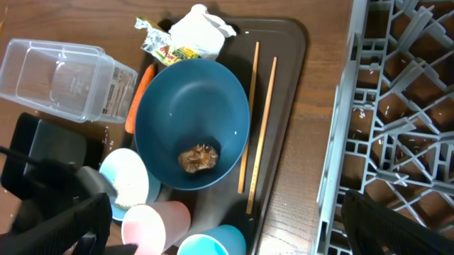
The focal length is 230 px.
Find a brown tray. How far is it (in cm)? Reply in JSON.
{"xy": [215, 202], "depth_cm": 36.6}
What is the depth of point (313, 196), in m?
0.314
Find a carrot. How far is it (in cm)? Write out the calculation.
Position in the image: (150, 71)
Edges: (127, 131), (152, 64)
Apparent size = sqrt((152 - 127)**2 + (131 - 64)**2) = 72 px
Actual size ~ 13.6 cm
Depth = focal length * actual size / apparent size = 230 * 13.6 / 72 = 43.4 cm
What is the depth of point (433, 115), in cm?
26.6
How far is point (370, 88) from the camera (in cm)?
29.3
